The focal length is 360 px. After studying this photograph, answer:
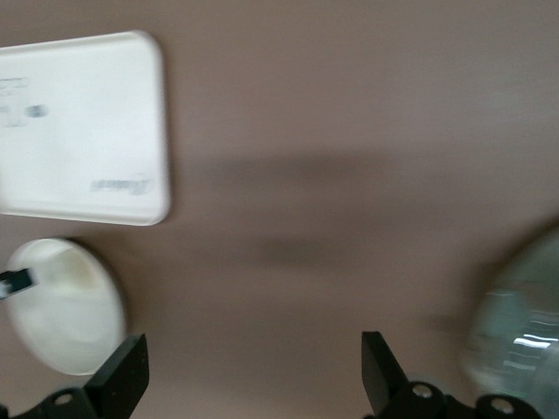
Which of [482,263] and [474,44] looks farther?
[482,263]

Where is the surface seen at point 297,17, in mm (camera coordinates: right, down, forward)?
(18, -185, 345)

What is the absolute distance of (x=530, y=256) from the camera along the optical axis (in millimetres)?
277

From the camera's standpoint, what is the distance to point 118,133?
433 millimetres

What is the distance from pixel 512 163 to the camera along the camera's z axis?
1.024 ft

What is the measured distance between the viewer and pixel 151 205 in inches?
17.21

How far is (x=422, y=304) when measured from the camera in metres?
0.361

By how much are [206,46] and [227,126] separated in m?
0.086

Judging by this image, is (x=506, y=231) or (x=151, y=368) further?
(x=151, y=368)

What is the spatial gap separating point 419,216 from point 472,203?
47 millimetres

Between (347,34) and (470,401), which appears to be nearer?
(347,34)

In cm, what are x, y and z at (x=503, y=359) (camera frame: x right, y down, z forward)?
(15.3, 10.3, 24.7)

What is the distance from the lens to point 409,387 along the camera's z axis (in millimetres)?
106

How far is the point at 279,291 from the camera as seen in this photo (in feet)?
1.344

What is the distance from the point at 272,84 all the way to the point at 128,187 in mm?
218

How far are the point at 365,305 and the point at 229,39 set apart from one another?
31.0cm

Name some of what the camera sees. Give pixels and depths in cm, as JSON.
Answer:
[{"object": "plate", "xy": [66, 308], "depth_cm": 52.0}, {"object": "pot", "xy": [529, 318], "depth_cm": 25.1}]

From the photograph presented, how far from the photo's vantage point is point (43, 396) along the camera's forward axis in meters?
0.587
